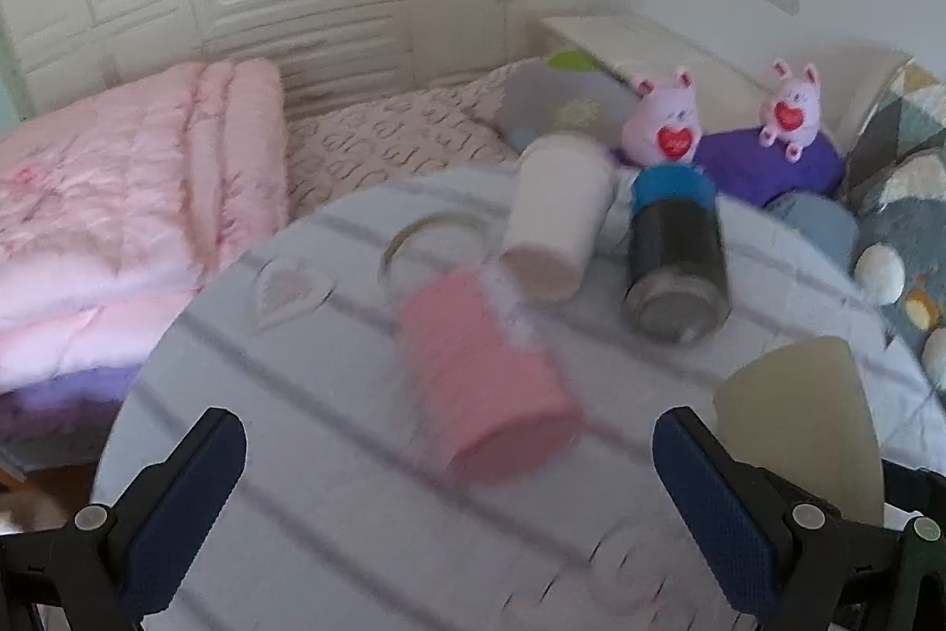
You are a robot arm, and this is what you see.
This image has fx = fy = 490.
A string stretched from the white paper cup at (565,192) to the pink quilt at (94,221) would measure 31 inches.
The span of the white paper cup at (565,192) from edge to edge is 2 inches.
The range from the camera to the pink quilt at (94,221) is 27 inches.
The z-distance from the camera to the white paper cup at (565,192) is 12 inches.
